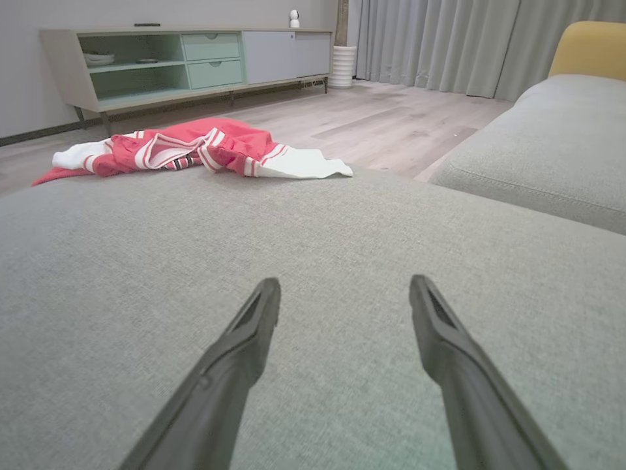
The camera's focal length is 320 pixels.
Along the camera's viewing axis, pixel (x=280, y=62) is 2.57 meters out.
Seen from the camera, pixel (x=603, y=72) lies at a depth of 1.99 meters.
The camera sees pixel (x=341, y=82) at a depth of 3.36 meters.
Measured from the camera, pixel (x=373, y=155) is 1.65 meters away.
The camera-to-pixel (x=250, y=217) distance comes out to 0.31 meters.
